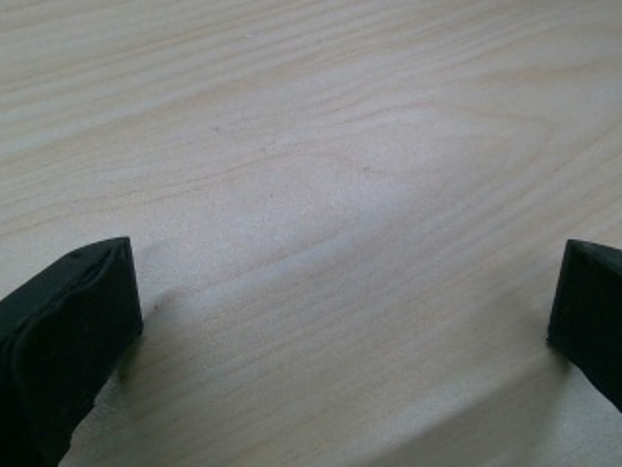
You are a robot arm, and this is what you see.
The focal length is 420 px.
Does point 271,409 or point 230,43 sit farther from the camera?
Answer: Point 230,43
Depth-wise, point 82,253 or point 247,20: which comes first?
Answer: Point 82,253
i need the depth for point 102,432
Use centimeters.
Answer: 8.7 cm
